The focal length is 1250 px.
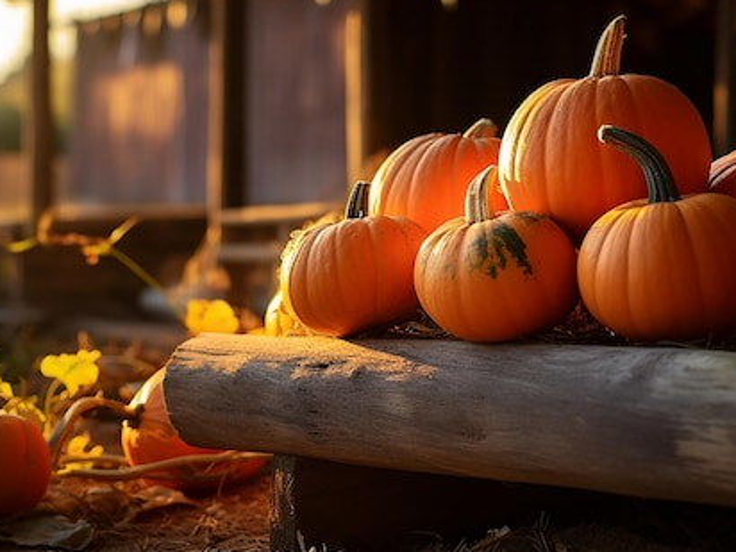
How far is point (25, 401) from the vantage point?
424cm

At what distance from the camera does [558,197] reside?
283 centimetres

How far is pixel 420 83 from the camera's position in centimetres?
998

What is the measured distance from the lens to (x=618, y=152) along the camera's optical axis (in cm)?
279

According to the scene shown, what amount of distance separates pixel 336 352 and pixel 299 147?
26.4 ft

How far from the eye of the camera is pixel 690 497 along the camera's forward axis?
2245mm

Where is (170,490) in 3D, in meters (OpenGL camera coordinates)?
(-0.61, -0.67, -3.92)

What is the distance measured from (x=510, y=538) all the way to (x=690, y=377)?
0.74 m

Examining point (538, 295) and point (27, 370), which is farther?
point (27, 370)

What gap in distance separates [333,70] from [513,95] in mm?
1532

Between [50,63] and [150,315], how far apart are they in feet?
7.41

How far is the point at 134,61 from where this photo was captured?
1257 centimetres

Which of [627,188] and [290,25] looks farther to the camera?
[290,25]

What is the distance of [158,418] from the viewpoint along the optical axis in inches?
153

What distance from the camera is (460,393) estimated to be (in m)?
2.59

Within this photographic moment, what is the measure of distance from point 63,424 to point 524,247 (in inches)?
67.5

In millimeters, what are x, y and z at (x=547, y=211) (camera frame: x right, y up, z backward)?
(410, 147, -2860)

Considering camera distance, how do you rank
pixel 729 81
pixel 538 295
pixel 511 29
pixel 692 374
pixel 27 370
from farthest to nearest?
pixel 511 29, pixel 729 81, pixel 27 370, pixel 538 295, pixel 692 374

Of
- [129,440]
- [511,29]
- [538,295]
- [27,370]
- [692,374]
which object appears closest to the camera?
[692,374]

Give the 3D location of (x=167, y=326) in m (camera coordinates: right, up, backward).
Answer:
(-1.49, -0.37, -9.30)

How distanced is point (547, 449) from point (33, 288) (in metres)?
8.07

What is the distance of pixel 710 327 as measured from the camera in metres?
2.51

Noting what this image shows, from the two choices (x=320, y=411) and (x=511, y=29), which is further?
(x=511, y=29)
